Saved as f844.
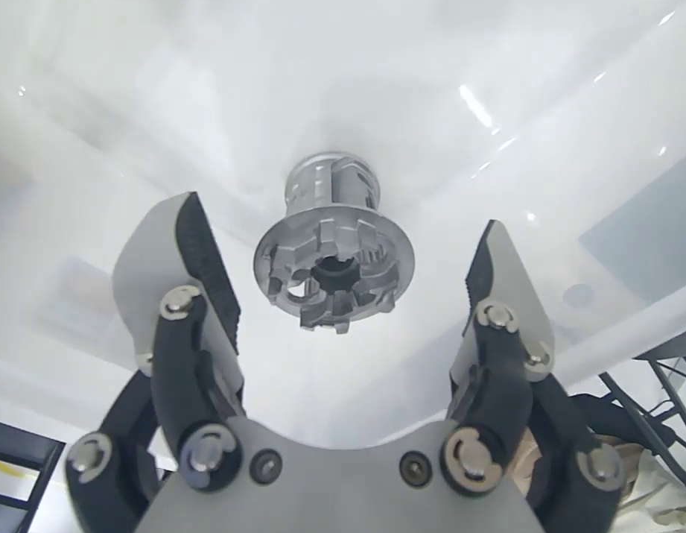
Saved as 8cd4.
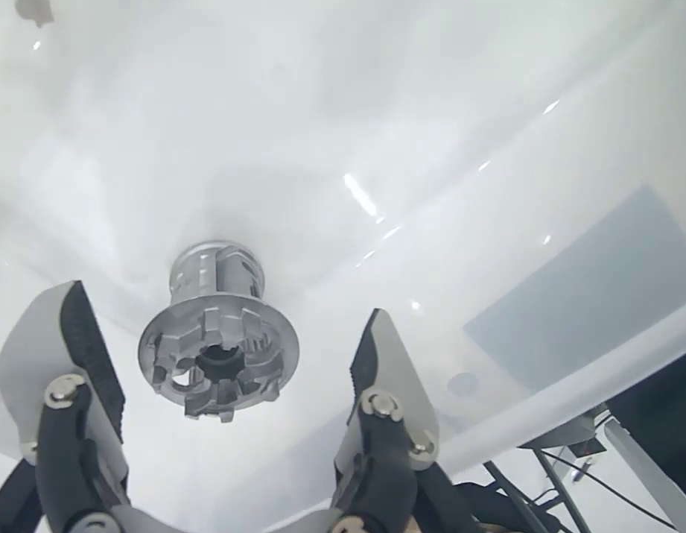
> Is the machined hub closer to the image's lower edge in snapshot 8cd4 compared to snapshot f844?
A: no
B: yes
B
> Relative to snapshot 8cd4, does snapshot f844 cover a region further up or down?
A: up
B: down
B
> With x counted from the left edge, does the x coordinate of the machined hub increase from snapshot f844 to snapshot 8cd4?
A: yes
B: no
B
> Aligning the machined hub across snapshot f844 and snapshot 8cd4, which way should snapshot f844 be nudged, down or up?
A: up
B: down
B
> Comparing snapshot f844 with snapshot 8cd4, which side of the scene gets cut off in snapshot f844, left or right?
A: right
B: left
A
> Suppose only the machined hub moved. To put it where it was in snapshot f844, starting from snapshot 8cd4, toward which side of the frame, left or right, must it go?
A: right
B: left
A
